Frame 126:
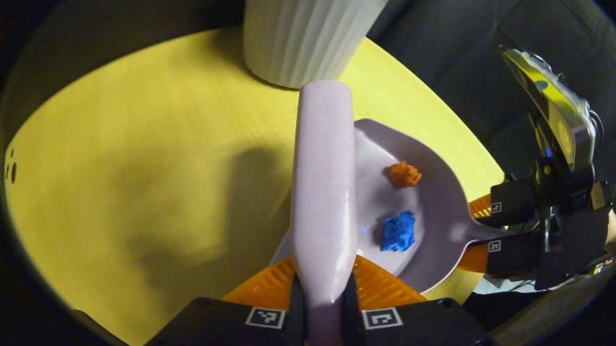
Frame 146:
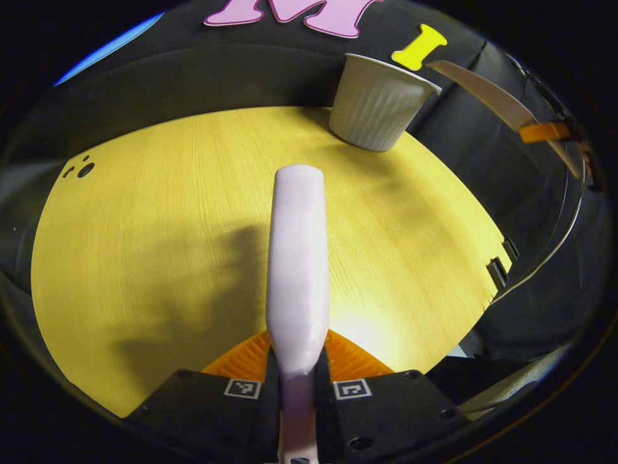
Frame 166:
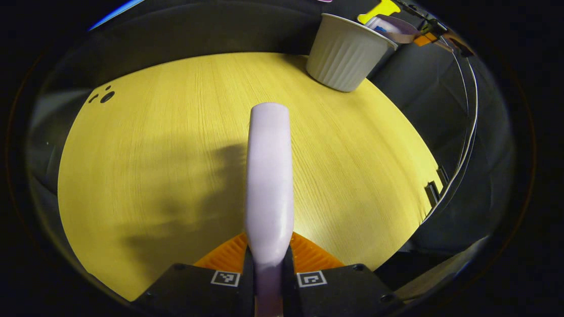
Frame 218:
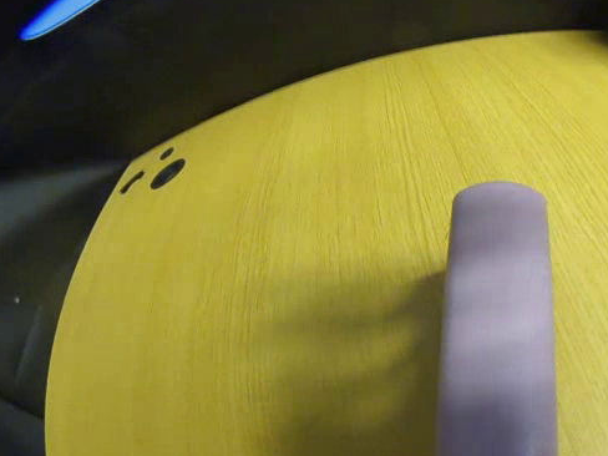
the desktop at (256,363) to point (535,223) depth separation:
4.0 in
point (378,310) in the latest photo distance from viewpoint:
8.1 in
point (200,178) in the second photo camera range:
10.5 in
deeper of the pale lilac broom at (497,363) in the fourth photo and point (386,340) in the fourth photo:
point (386,340) in the fourth photo
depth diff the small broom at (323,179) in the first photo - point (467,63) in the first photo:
-11.0 in
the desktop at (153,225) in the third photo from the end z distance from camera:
8.2 in
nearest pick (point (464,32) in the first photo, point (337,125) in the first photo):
point (337,125) in the first photo
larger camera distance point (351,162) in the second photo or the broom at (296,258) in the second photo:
point (351,162) in the second photo
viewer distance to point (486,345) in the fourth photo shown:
3.7 in
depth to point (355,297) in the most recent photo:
8.6 in
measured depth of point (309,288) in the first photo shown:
3.8 in
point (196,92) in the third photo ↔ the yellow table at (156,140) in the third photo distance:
5.6 in
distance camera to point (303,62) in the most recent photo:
19.0 in
